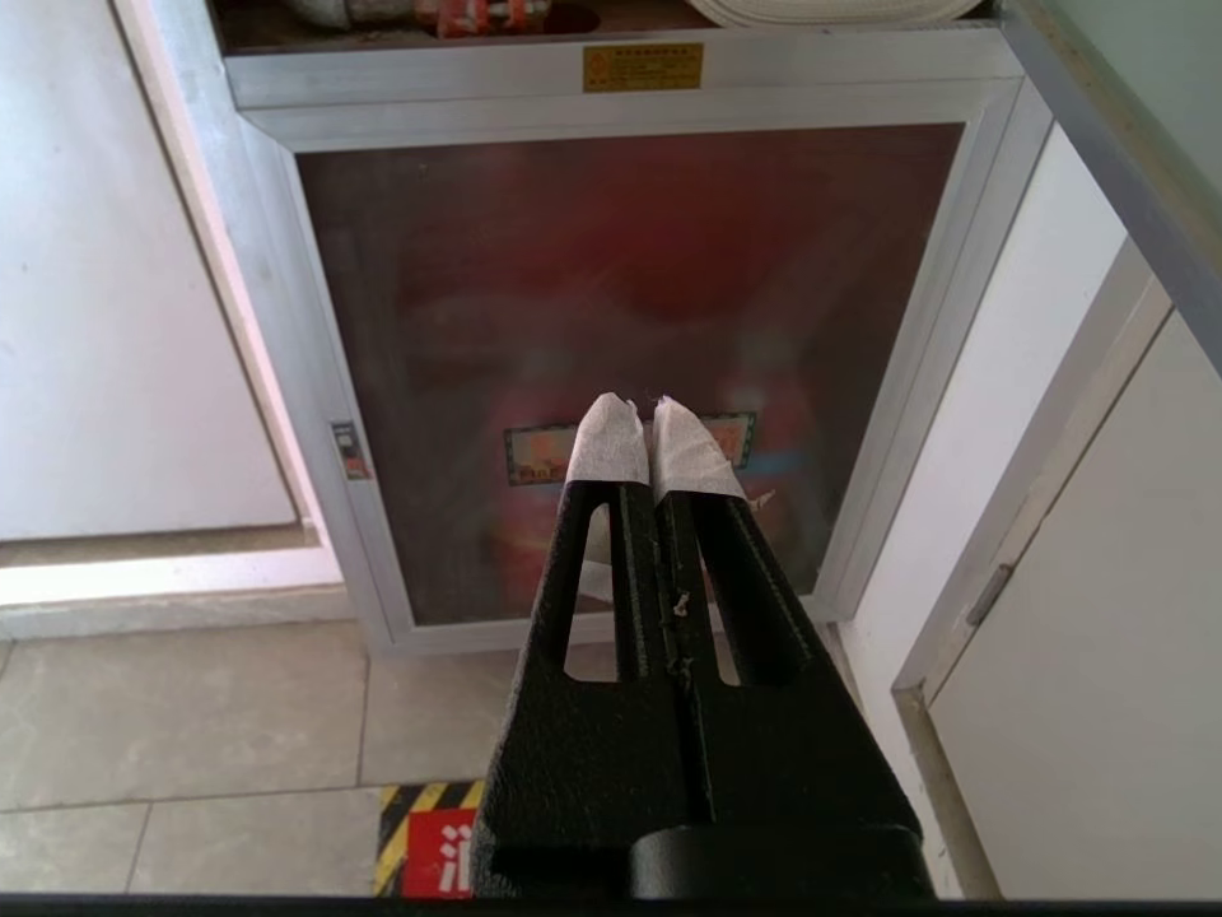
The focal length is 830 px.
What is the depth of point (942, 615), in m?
0.967
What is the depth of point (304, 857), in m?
1.141
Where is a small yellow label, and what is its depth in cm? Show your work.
Position in the image: (625, 68)
Edges: (583, 69), (701, 66)
Size in pixels = sqrt((701 - 583)**2 + (69 - 66)**2) = 118 px
True size ~ 9.1 cm
Distance = focal length * true size / size in pixels = 830 * 9.1 / 118 = 64.0 cm
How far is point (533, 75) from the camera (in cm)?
62.9
